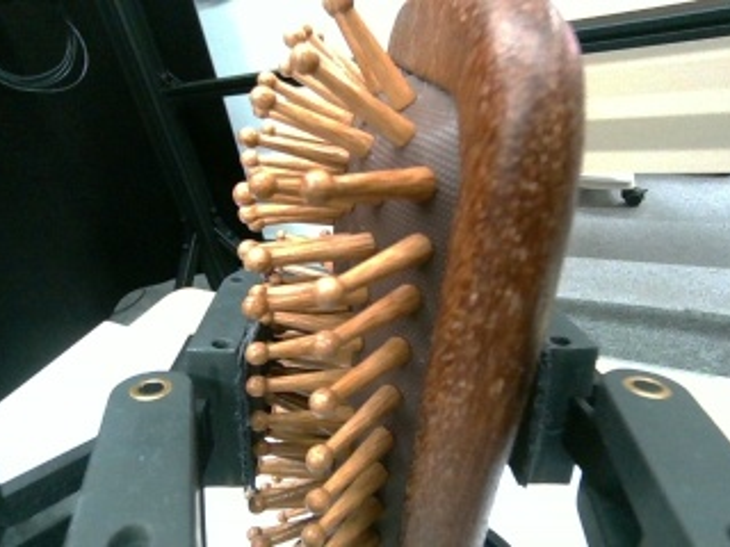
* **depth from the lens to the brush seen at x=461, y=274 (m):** 0.06
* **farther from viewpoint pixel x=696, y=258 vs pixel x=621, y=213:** pixel x=621, y=213
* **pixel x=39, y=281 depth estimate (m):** 1.20
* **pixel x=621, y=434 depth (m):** 0.07
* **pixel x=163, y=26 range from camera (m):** 1.20
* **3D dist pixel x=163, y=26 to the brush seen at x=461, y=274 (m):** 1.40
